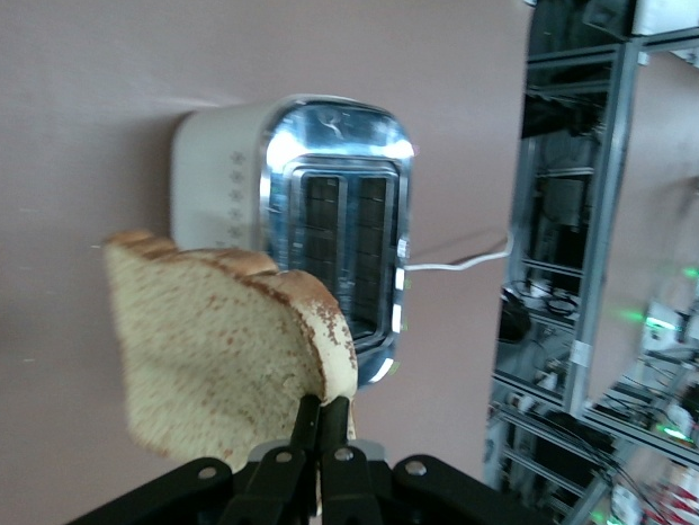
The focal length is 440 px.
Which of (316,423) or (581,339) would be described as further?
(581,339)

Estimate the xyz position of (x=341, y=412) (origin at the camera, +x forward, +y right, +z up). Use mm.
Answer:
(145, -3, -50)

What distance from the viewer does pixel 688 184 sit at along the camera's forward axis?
180.1 cm

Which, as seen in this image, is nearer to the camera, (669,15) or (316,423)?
(316,423)

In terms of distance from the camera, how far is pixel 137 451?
0.45 m

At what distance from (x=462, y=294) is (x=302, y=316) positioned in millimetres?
687

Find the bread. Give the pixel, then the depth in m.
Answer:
(216, 349), 0.174 m

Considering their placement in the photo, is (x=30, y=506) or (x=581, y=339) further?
(x=581, y=339)

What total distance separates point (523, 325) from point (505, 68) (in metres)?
1.16

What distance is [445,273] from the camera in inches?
29.47

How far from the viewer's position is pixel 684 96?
151.8 cm

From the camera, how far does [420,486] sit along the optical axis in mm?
102

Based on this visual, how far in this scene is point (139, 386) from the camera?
0.675 ft

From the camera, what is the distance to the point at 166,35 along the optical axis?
39.0cm

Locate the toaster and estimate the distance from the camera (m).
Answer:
[329,214], 0.332 m

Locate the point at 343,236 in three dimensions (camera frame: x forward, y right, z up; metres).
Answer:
(0.339, -0.004, 0.020)

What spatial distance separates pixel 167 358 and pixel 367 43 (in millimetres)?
485

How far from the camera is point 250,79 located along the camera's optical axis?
45.0 cm

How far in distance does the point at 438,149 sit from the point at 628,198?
0.99m
